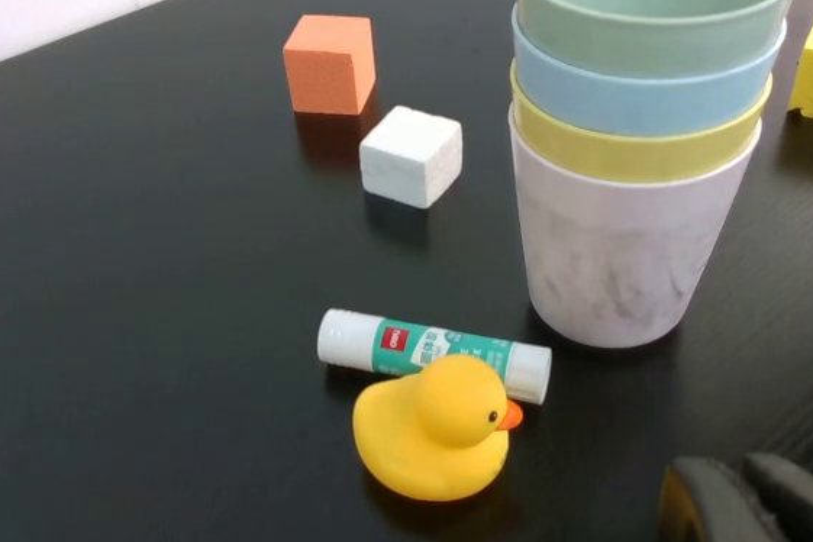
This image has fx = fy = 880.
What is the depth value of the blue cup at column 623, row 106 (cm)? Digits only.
23

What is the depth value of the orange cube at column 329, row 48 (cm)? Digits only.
44

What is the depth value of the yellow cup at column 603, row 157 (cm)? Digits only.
25

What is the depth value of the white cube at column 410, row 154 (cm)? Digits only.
38

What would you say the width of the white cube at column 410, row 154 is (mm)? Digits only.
49

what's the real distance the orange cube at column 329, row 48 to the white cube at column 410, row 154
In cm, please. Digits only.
9

